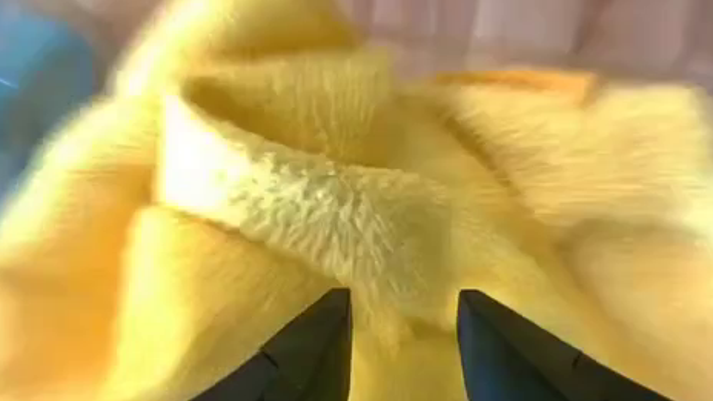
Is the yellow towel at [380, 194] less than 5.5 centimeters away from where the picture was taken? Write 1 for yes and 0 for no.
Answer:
0
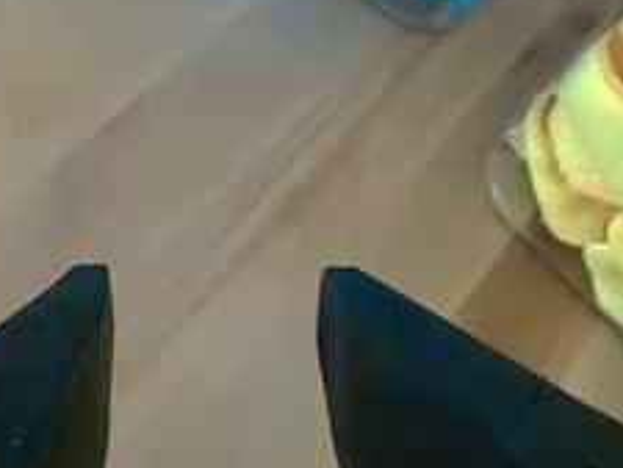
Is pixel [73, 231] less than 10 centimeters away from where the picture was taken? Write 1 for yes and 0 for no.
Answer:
0
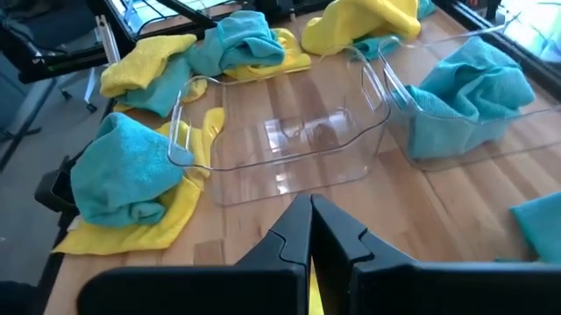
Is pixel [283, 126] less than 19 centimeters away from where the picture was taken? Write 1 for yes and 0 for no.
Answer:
0
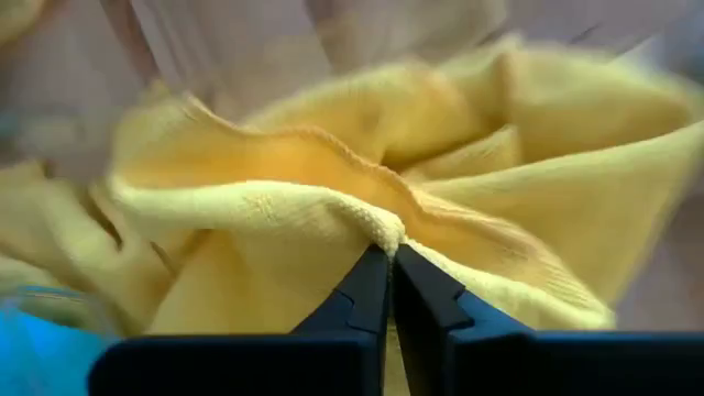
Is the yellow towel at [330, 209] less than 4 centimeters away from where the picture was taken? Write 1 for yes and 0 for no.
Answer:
0
